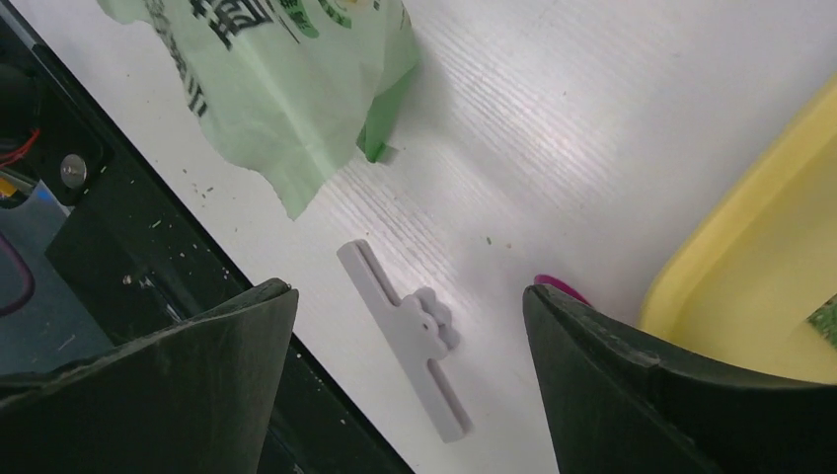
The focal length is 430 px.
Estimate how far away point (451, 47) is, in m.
0.278
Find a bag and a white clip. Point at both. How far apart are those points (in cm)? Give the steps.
Bag: pixel (257, 79), depth ≈ 12.0 cm
White clip: pixel (411, 318), depth ≈ 28.7 cm
Offset in the image plane ≈ 10.9 cm
Depth offset = 28.7 - 12.0 = 16.7 cm
Distance = √(offset in the image plane² + depth offset²) = √(10.9² + 16.7²) = 19.9 cm
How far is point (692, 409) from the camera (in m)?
0.061
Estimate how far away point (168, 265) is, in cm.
34.9
